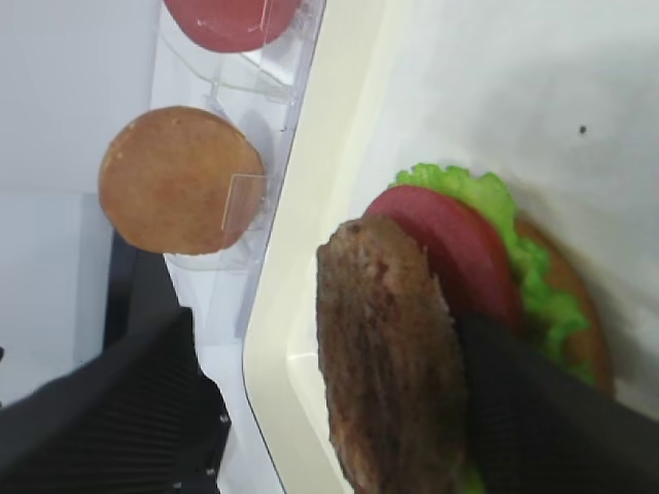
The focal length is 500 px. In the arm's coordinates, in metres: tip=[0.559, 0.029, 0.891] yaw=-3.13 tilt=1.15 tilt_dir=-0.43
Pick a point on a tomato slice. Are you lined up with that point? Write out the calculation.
Tomato slice: at (453, 252)
Going straight down, the gripper lands at: (377, 330)
Gap right in the image ~ 0.003 m
Gap up in the image ~ 0.020 m
Image right, in the arm's axes = (cos(yaw), sin(yaw)) = (cos(-3.13), sin(-3.13)) = (-1.000, -0.012)
Image up, in the arm's axes = (-sin(yaw), cos(yaw)) = (0.012, -1.000)
Move = gap right * image right + gap up * image up = 0.003 * (-1.000, -0.012) + 0.020 * (0.012, -1.000) = (-0.003, -0.020) m
New position = tip + move = (0.559, 0.029) + (-0.003, -0.020) = (0.556, 0.009) m
Length of the move = sqrt((-0.003)**2 + (-0.020)**2) = 0.02022 m
Lined up (within 0.02 m)? 0.02022 >= 0.02, so no
